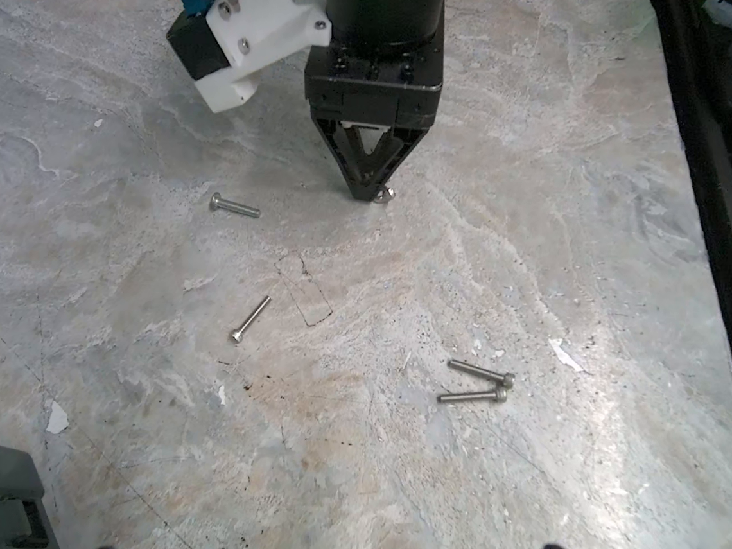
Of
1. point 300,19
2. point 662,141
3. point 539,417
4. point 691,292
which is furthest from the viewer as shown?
point 662,141

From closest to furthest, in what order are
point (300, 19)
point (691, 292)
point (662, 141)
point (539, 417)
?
point (300, 19) < point (539, 417) < point (691, 292) < point (662, 141)

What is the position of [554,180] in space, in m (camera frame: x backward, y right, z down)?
(-0.298, 0.121, -0.056)

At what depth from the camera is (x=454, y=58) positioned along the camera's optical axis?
355 millimetres

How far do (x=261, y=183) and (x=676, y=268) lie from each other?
0.270 m

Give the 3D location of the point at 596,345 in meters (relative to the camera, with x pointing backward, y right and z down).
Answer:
(-0.253, 0.129, 0.038)

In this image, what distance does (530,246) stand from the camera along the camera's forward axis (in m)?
0.281

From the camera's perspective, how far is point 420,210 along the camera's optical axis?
299 mm

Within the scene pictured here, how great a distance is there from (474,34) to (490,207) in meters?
0.151

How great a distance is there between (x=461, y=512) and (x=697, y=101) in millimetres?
289

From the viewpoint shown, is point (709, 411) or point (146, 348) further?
point (146, 348)

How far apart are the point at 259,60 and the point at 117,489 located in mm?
242

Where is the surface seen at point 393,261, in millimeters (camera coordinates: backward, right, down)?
(-285, 16, -7)

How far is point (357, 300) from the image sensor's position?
10.87 inches

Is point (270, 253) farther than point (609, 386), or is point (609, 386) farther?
point (270, 253)

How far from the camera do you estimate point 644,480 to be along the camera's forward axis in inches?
8.79

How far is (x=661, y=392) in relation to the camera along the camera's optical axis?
239mm

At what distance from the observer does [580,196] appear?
0.292 meters

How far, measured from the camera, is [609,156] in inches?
11.89

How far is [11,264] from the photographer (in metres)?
0.315

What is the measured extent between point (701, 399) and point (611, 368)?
43mm

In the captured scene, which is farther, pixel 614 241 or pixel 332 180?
pixel 332 180

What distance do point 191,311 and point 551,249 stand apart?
0.235 meters
